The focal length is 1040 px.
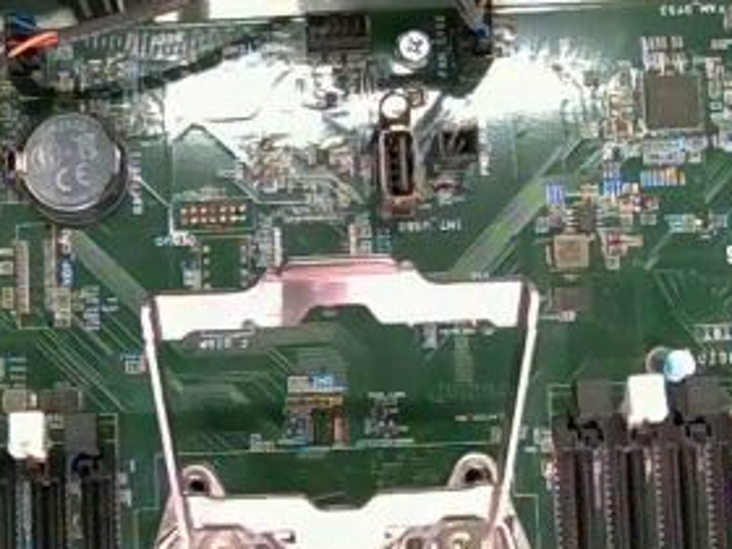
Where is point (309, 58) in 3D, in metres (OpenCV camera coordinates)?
(-0.012, -0.044, 0.216)

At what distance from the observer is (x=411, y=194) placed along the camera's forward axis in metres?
0.200

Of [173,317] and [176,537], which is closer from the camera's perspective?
[173,317]

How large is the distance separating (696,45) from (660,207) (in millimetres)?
35

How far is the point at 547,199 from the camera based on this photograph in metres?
0.214

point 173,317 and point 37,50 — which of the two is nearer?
point 173,317

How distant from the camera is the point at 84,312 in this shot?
0.674 ft

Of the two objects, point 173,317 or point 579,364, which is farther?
point 579,364

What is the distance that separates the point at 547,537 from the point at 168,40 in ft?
0.414

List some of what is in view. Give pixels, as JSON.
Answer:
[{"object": "cpu cover", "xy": [333, 307]}]

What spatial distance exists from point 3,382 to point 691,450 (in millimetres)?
136

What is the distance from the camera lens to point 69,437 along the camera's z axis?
0.611ft

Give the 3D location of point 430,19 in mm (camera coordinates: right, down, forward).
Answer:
(13, -52, 218)

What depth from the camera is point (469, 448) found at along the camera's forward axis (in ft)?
0.678

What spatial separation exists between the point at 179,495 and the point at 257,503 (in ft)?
0.052

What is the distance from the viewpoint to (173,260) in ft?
0.683

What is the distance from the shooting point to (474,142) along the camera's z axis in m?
0.209

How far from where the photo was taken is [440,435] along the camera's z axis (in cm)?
20.7
